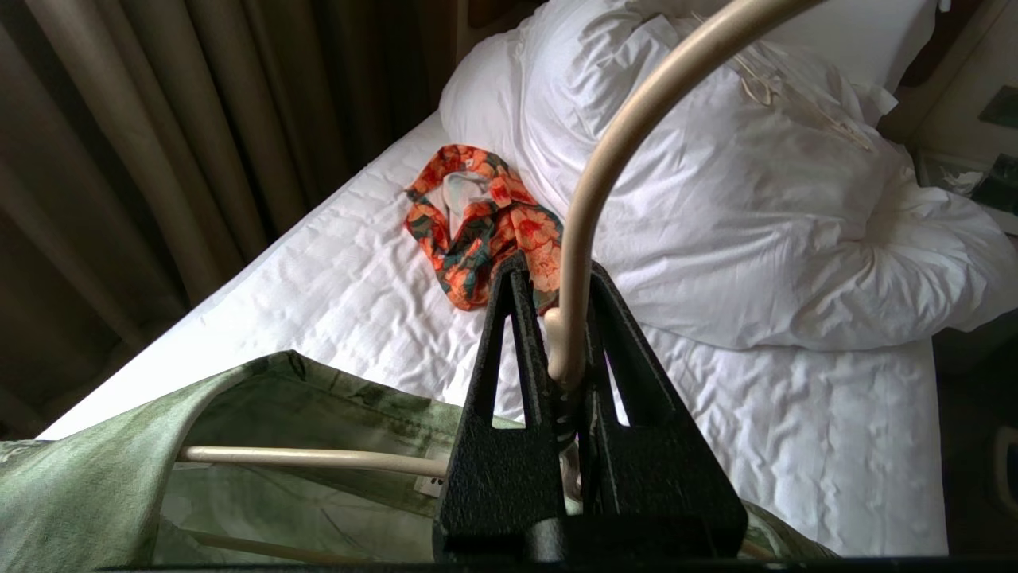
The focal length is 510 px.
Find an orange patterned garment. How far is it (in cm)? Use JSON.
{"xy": [475, 220], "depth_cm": 88.1}
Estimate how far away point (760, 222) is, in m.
0.78
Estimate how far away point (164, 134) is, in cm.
129.6
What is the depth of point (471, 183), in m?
0.99
